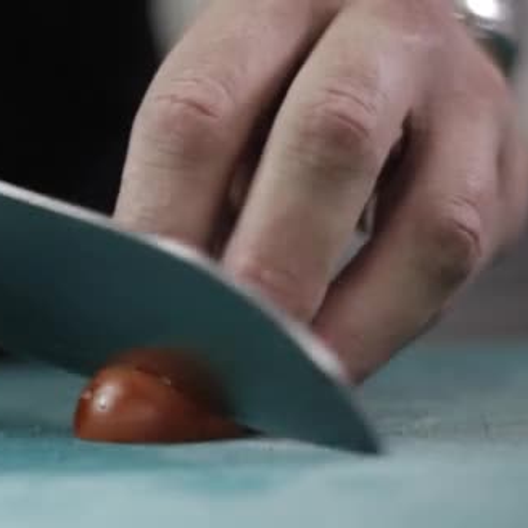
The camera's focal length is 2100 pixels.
1. what length is the red tomato at (150, 404)
No need to be exact. Answer in a sentence.
I'd put the red tomato at (150, 404) at 0.04 meters.
2. How far off is the red tomato at (150, 404) from whoever took this picture? No need to be exact. Answer in a sentence.
The depth is 0.46 meters.
